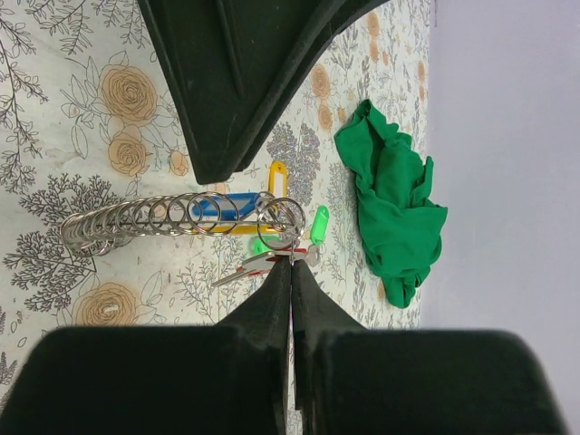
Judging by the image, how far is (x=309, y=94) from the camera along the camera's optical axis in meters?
0.393

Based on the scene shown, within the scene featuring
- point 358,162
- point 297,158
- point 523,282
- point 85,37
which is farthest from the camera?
point 523,282

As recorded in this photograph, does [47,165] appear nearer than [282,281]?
No

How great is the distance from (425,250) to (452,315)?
9.81 inches

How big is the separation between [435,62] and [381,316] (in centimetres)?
51.3

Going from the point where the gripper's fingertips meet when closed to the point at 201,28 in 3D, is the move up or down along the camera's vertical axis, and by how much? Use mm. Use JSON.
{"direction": "up", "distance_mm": 81}

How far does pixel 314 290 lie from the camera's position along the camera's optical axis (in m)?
0.106

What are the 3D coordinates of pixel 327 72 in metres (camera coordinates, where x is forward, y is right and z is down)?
(0.419, 0.041, -0.176)

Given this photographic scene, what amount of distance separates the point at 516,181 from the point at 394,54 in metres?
0.304

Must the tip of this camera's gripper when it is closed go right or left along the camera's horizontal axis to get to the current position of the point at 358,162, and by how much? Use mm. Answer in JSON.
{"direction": "right", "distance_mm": 84}

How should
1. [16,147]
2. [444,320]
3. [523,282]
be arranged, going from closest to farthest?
1. [16,147]
2. [523,282]
3. [444,320]

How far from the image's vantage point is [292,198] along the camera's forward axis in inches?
14.72

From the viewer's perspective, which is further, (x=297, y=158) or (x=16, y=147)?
(x=297, y=158)

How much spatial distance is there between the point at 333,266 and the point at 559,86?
1.634 ft

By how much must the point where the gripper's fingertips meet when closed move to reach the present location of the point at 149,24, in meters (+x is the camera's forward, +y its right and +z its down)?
(-0.040, -0.044, -0.080)

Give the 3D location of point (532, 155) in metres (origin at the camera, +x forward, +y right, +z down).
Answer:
(0.598, 0.408, -0.113)

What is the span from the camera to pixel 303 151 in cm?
38.6

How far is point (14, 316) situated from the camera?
19.1 cm

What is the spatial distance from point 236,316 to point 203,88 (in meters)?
0.078

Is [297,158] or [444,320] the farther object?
[444,320]

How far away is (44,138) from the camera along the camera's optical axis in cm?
20.0

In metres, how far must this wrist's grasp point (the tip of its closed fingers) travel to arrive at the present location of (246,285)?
0.186

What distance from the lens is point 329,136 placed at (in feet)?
1.397

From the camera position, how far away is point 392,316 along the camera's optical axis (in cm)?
58.2

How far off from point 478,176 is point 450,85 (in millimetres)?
188

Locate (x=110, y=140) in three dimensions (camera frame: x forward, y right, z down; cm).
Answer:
(22.8, -11.8, -5.2)

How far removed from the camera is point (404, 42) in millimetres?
601
